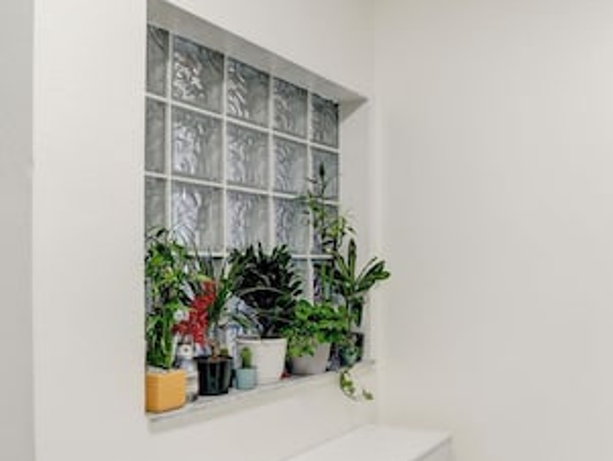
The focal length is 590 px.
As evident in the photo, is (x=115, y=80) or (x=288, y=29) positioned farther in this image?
(x=288, y=29)

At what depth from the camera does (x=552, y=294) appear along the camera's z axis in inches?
77.3

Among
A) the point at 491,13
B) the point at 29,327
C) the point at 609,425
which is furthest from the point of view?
the point at 491,13

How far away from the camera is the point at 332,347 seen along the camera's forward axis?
224cm

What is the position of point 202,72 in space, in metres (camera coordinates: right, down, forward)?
(-0.30, -0.49, 2.01)

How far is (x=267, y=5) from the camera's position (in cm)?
196

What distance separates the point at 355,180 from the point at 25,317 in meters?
1.39

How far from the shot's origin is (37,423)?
1.33 m

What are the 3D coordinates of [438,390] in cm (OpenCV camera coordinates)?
(51, 62, 222)

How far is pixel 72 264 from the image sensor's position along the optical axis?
1.41 m

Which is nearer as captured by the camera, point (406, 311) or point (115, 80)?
point (115, 80)

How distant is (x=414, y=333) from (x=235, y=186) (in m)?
0.88

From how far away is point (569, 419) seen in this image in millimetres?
1903

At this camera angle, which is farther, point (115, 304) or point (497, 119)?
point (497, 119)

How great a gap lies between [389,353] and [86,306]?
1276 mm

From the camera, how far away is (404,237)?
92.2 inches

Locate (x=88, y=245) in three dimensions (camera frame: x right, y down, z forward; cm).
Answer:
(-46, 4, 145)

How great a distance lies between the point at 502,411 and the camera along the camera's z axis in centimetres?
206

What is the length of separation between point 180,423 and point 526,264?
1.24 m

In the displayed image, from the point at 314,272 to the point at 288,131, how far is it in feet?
1.79

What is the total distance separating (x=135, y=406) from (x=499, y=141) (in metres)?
1.48

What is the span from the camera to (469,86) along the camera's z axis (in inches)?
87.3

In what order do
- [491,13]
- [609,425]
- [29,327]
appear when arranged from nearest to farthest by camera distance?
[29,327]
[609,425]
[491,13]
